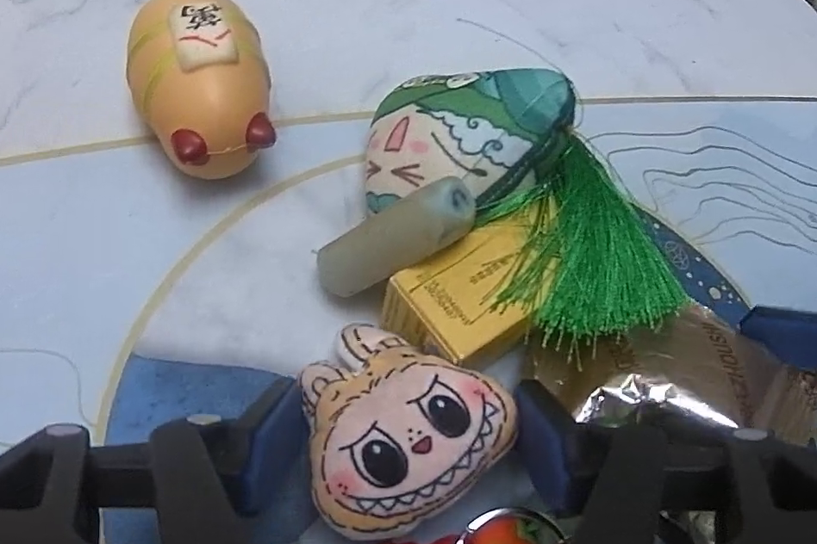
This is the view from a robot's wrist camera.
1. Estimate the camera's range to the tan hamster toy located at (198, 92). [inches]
7.1 in or so.
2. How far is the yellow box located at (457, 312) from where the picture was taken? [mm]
About 167 mm.
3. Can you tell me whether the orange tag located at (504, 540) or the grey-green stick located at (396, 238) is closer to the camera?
The orange tag.
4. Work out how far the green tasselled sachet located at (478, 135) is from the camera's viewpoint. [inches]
Approximately 7.1 in.
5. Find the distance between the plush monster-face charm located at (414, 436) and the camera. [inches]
5.2 in.
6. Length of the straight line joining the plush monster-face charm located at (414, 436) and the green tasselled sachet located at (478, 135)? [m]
Just about 0.088 m.
